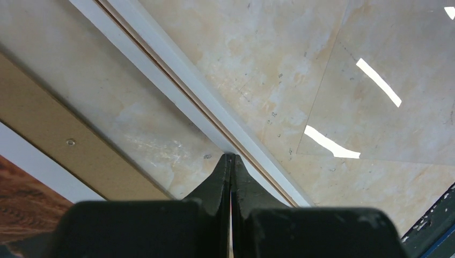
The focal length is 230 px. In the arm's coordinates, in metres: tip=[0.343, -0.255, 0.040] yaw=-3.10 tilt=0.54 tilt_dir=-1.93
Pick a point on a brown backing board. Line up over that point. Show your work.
Brown backing board: pixel (34, 114)
Where the gripper would land: (227, 150)
Error right in the image ≈ -0.111 m
Error up in the image ≈ 0.034 m
Image right, in the arm's axes = (cos(yaw), sin(yaw)) = (cos(-3.10), sin(-3.10)) = (-0.999, -0.042)
Image up, in the arm's axes = (-sin(yaw), cos(yaw)) = (0.042, -0.999)
Move = error right × image right + error up × image up = -0.111 × (-0.999, -0.042) + 0.034 × (0.042, -0.999) = (0.112, -0.029) m
Target = tip + move = (0.343, -0.255) + (0.112, -0.029) = (0.455, -0.284) m
Length of the move = √(0.112² + (-0.029)²) = 0.116 m
Lined up before moving (within 0.02 m)? 0.116 ≥ 0.02, so no
